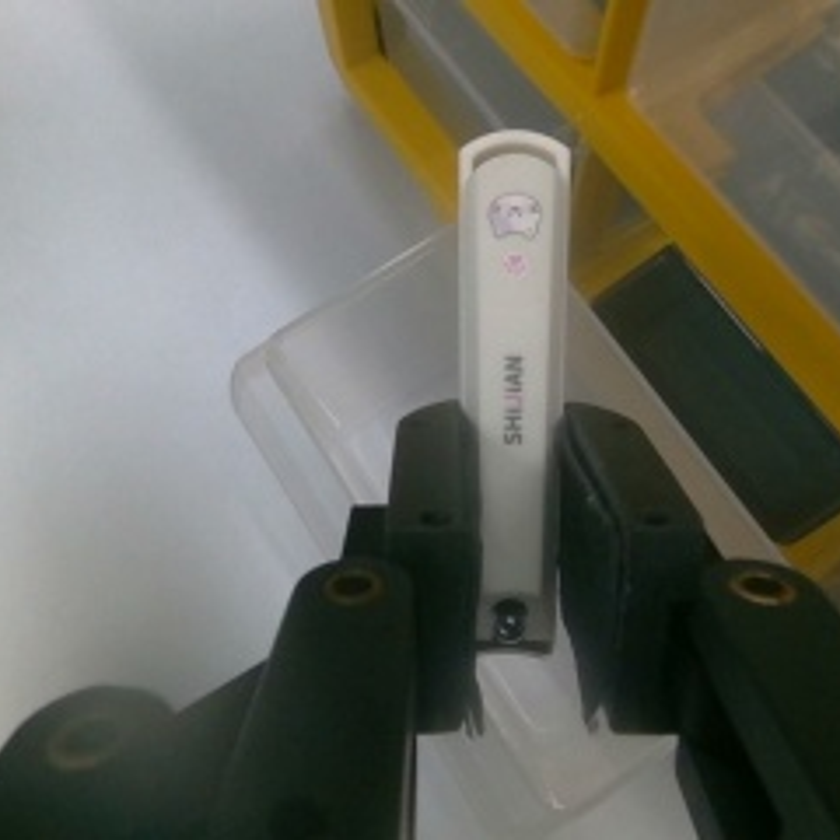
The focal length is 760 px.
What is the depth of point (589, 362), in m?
0.181
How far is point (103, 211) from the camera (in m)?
0.304
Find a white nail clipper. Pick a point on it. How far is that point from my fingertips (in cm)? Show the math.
Where the fingertips would meet: at (503, 463), depth ≈ 11.2 cm
White nail clipper: at (512, 162), depth ≈ 8.4 cm
Forward = object depth − fingertip depth = 8.4 − 11.2 = -2.8 cm
Right of the fingertips ≈ -0.1 cm
Down from the fingertips ≈ -3.5 cm
Distance = √(forward² + right² + down²) = √((-2.8)² + (-0.1)² + (-3.5)²) = 4.5 cm
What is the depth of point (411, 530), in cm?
7.6
